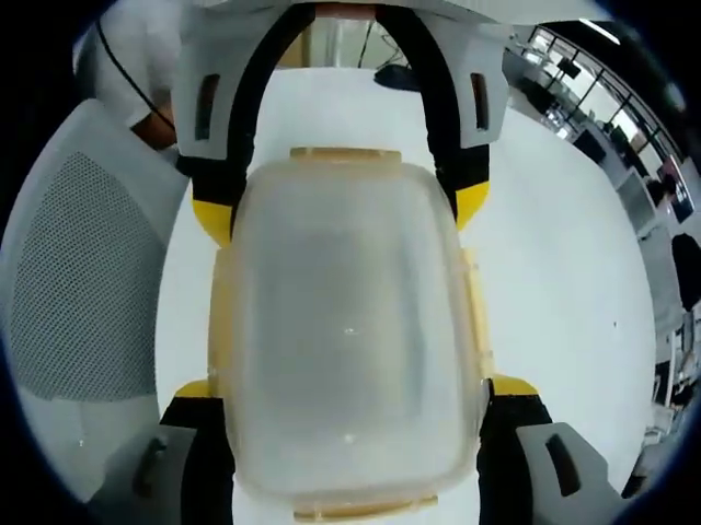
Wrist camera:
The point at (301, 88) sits two hundred sixty millimetres from the camera.
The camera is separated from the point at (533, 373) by one hundred fifty-three millimetres.
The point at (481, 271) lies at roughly one hundred eighty-one millimetres from the camera.
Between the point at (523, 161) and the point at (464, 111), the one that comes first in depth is the point at (464, 111).
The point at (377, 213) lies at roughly one hundred eighty-five millimetres from the camera.
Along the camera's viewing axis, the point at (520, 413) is seventy-eight millimetres out.
